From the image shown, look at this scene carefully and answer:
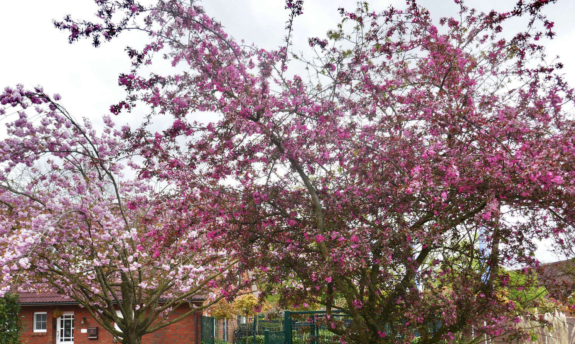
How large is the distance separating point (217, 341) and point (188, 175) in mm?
12634

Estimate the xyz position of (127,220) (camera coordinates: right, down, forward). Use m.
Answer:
(-3.43, 1.04, 9.86)

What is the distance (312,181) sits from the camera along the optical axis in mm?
7093

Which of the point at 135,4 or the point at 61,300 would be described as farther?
the point at 61,300

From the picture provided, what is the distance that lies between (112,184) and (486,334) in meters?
8.15

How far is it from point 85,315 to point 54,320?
1493 millimetres

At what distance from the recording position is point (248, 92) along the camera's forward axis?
6.18m

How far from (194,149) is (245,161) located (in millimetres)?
739

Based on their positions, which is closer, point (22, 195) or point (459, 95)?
point (459, 95)

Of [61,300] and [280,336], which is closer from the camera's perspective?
[280,336]

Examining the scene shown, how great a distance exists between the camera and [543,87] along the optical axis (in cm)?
656

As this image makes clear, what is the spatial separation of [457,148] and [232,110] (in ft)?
9.44

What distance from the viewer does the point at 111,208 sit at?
10.3 m

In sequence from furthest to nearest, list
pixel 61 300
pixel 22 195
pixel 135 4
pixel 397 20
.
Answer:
pixel 61 300, pixel 22 195, pixel 397 20, pixel 135 4

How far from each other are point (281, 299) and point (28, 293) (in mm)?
18010

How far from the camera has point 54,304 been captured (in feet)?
65.5

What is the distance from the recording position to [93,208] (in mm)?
9360

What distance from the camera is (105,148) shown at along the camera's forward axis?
9953 mm

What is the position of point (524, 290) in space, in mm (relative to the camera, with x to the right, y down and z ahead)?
(3245, 1625, 6515)

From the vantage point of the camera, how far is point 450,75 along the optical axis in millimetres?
6540

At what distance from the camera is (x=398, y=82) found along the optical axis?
7307 mm

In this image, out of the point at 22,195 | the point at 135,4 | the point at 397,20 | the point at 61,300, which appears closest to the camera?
the point at 135,4

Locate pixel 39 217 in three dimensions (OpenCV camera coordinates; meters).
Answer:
(-4.61, 0.84, 8.49)
